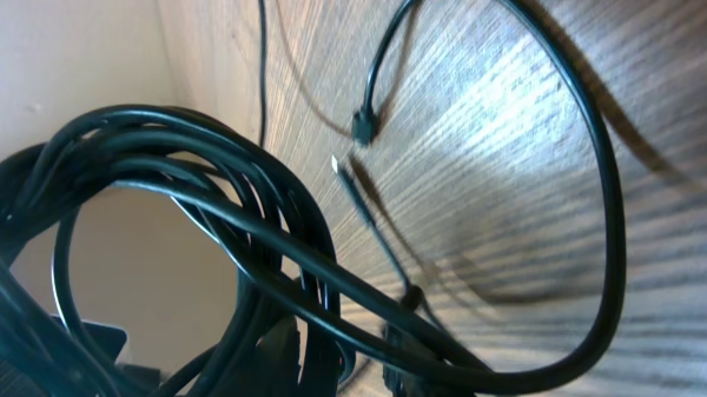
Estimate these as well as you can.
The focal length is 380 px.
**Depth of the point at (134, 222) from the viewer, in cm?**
79.6cm

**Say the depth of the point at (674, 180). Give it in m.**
0.081m

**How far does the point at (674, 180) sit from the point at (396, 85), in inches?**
3.7in

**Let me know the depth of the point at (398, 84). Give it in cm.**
14.8cm

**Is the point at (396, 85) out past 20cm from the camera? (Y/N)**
N

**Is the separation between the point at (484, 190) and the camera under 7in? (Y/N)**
Y

